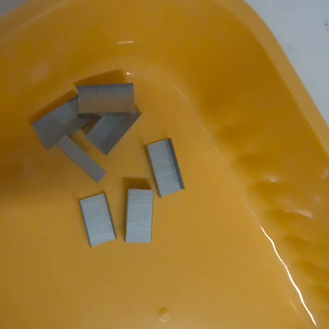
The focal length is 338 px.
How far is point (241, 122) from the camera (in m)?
0.153
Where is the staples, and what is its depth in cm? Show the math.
Position in the image: (96, 226)
Endpoints: (91, 196), (103, 242)
Apparent span = sqrt((103 - 91)^2 + (242 - 196)^2) = 48 px
Actual span: about 2.1 cm
Depth = focal length * actual span / apparent span = 338 * 2.1 / 48 = 14.8 cm
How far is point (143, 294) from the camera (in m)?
0.165
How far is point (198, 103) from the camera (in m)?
0.167
